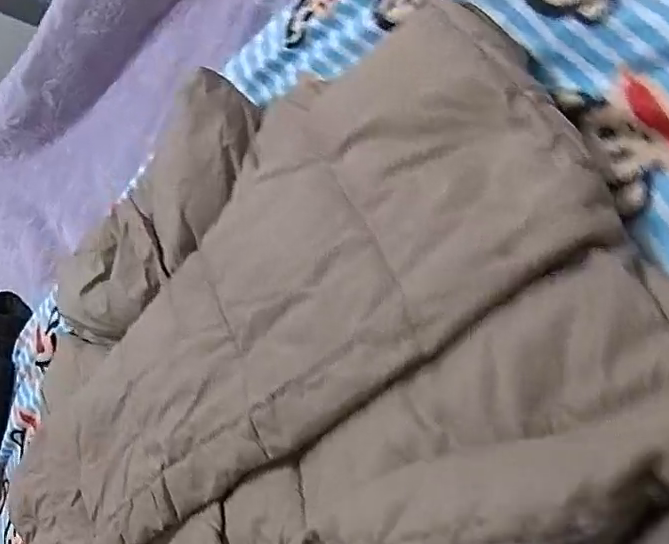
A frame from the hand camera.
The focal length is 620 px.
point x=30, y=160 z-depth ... 88.5 cm
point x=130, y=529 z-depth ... 37.4 cm
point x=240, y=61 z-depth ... 53.5 cm
